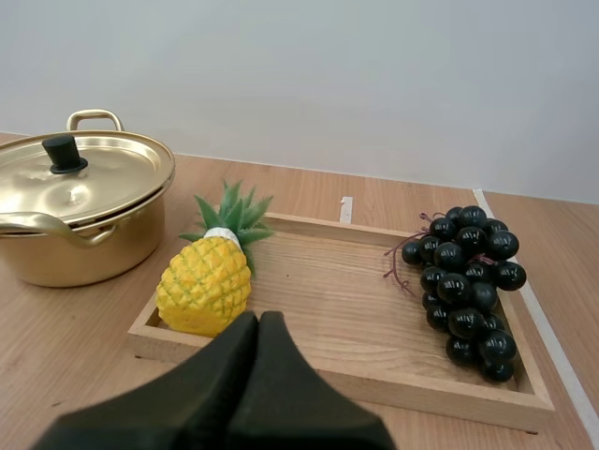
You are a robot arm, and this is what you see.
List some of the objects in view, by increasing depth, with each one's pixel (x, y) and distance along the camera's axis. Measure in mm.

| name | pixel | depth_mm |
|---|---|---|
| yellow toy pineapple | [206, 286] | 217 |
| wooden tray | [372, 340] | 256 |
| black grape bunch | [463, 255] | 261 |
| gold metal pot | [78, 208] | 263 |
| gold pot lid | [78, 178] | 286 |

